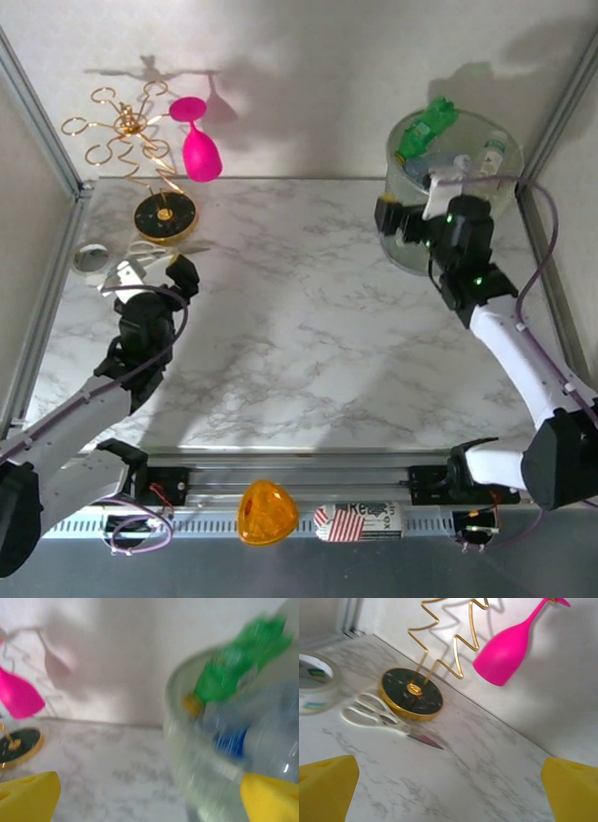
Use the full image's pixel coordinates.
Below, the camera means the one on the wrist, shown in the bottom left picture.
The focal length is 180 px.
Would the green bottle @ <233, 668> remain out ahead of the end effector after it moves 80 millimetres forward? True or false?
true
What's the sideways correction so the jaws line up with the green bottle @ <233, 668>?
Something like 10.0 centimetres to the right.
